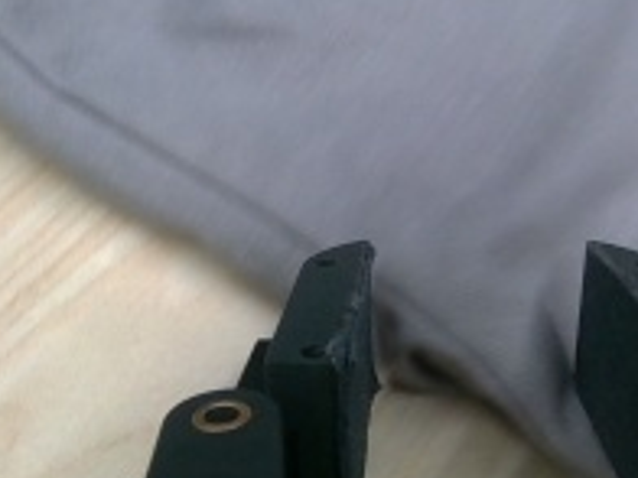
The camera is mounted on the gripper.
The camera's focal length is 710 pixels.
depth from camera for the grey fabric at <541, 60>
13.4 centimeters

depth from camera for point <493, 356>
9.9 centimeters

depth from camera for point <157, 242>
13.3 centimeters

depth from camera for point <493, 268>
10.7 centimeters

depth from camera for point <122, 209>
13.7 centimeters

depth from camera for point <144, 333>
12.5 centimeters

